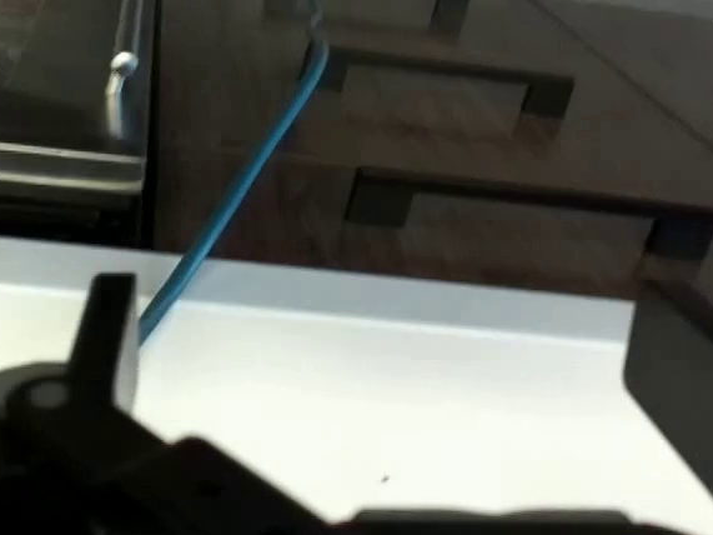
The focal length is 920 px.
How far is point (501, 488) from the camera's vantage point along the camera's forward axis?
0.491m

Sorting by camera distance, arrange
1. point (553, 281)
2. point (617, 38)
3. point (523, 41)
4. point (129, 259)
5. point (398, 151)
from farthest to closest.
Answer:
point (617, 38) → point (523, 41) → point (398, 151) → point (553, 281) → point (129, 259)

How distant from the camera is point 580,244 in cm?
57.3

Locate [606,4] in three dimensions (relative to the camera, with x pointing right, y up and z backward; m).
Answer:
(0.331, 0.357, -1.289)

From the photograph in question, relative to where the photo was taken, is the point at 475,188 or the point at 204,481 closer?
the point at 204,481

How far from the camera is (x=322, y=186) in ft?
1.841

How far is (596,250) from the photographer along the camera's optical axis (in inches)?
22.59

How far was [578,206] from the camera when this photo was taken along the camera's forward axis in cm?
57.0

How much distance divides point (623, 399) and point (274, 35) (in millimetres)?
500

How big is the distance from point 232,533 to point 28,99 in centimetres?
40.7

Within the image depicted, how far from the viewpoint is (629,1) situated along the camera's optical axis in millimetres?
1294

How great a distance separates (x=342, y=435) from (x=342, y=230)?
121 mm

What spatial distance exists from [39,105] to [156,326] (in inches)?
5.34

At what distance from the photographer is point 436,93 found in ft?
2.518

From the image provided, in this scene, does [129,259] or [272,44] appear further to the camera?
[272,44]

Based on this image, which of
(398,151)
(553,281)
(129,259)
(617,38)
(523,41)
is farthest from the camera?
(617,38)

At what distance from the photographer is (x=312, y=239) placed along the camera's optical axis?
1.650 ft

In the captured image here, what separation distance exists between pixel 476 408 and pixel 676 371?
30.6 cm

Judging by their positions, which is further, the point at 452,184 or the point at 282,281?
the point at 452,184

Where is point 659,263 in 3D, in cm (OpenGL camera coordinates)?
(17.5, 0.4, -57.6)

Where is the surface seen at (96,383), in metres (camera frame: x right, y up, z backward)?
(-0.035, -0.016, -0.121)

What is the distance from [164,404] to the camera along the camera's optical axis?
0.427 metres

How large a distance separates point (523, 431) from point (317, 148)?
235mm
